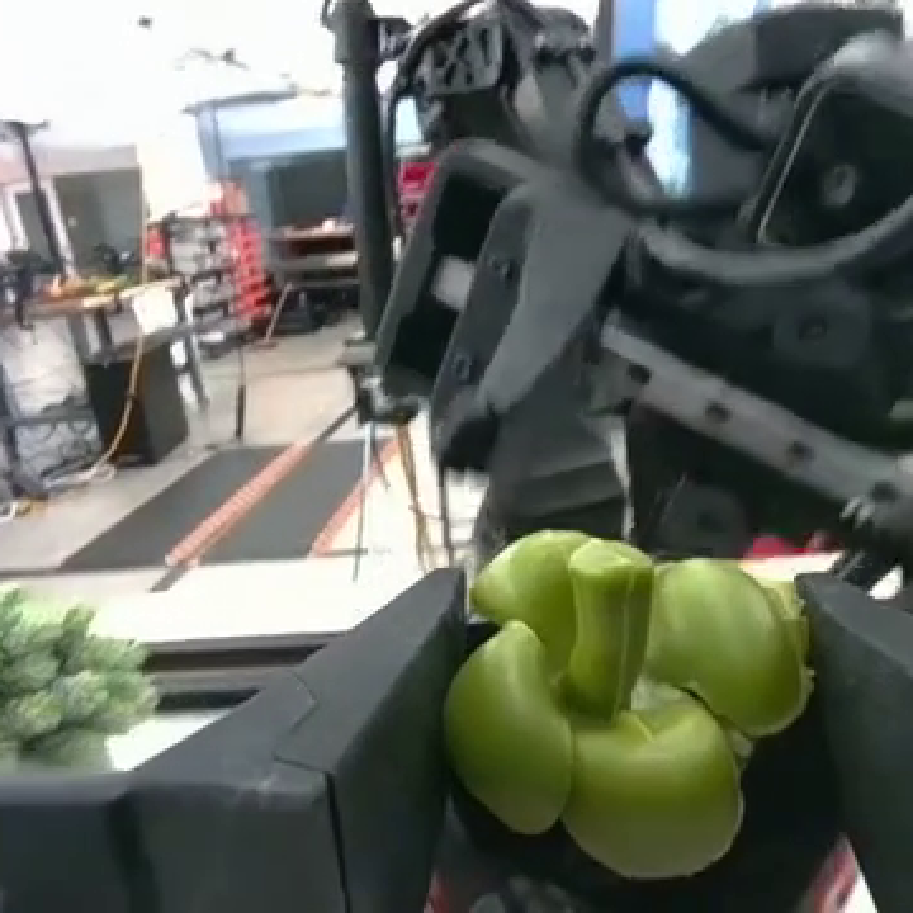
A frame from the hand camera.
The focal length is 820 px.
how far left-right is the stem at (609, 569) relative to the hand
left 4 mm
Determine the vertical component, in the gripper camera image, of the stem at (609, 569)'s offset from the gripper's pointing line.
up 13 mm
